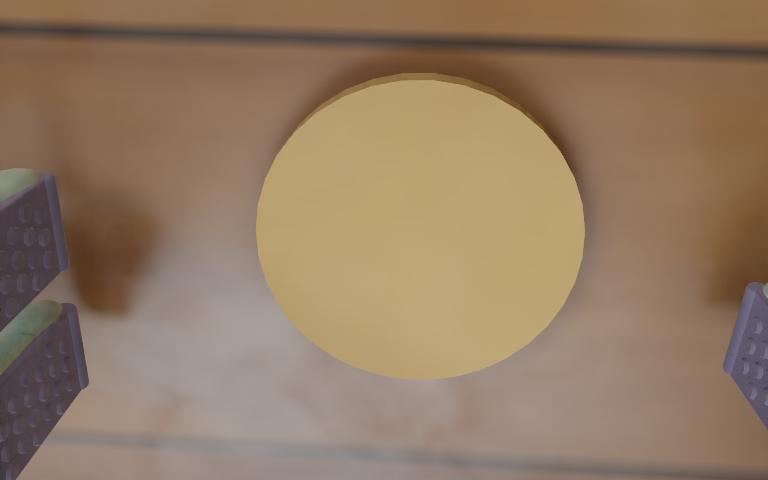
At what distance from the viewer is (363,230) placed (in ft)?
0.432

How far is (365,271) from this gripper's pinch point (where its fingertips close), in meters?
0.009

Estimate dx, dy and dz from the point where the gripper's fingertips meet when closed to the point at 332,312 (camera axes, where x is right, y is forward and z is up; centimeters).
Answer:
(-1.3, 0.7, -0.2)

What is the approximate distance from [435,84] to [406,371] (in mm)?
58

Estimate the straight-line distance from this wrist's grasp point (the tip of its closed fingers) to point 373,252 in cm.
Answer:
1.1

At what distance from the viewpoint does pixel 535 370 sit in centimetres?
14.9

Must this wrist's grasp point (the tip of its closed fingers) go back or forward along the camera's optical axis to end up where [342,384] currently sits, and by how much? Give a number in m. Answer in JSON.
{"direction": "forward", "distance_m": 0.021}

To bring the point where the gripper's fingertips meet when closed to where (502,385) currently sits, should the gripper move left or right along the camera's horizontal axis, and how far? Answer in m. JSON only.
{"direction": "right", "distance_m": 0.022}

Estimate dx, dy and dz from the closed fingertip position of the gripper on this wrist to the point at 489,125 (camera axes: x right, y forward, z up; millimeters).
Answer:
(15, -10, 31)

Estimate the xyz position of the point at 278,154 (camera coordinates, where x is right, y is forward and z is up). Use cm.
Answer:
(-1.9, 12.7, 1.5)

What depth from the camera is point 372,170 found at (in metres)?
0.127

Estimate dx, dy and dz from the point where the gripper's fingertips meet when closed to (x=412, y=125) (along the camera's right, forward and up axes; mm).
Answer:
(2, -9, 31)

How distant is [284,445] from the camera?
6.35 inches

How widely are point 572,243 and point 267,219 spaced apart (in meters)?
0.056

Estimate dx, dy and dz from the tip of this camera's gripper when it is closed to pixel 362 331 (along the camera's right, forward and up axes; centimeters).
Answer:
(-0.7, 0.8, -0.6)

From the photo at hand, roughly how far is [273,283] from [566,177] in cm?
5.7

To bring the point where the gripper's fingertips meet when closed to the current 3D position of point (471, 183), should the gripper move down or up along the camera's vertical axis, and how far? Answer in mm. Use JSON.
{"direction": "up", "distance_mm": 22}

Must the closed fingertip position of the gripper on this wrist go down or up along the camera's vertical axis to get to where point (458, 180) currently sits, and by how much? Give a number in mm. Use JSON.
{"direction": "up", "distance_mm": 22}

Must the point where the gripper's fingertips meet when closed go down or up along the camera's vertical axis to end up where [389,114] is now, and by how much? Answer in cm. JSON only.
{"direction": "up", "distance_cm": 3.3}

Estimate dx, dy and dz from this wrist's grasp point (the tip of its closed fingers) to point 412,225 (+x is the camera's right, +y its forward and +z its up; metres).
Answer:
(0.002, -0.001, 0.014)
